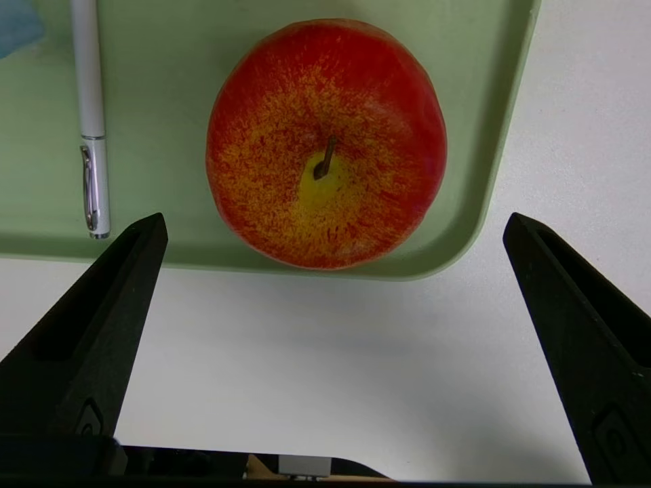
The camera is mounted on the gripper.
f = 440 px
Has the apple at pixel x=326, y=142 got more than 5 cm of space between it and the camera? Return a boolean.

true

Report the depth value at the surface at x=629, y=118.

19.1 cm

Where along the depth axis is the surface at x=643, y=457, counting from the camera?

7.0 cm

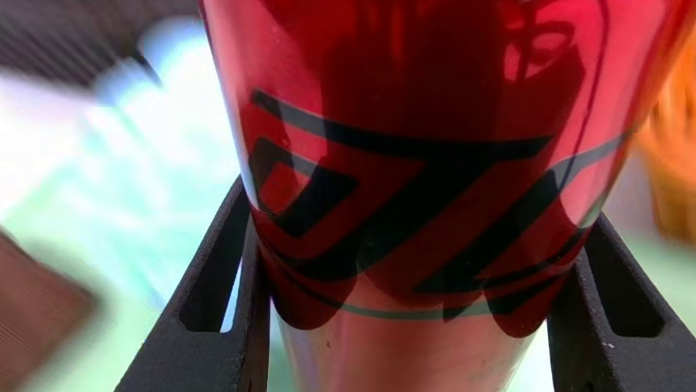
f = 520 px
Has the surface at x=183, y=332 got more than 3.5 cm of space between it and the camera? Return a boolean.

true

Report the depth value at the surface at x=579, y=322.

9.0 cm

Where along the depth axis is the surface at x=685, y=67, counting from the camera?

30.5 cm

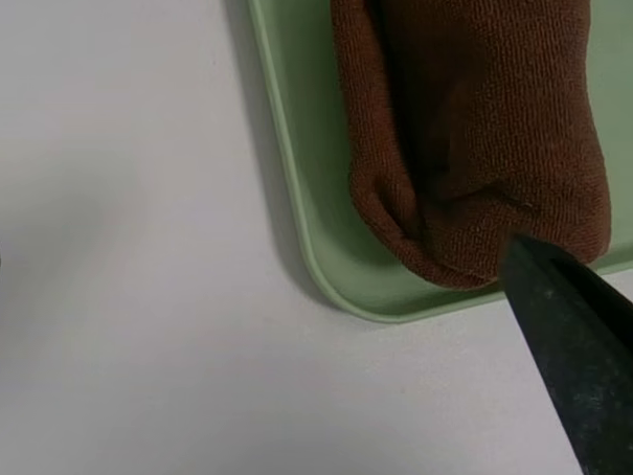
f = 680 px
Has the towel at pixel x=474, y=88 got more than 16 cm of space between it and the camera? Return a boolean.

true

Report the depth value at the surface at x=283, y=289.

25.8 cm

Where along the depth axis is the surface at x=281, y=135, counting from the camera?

25.3 cm

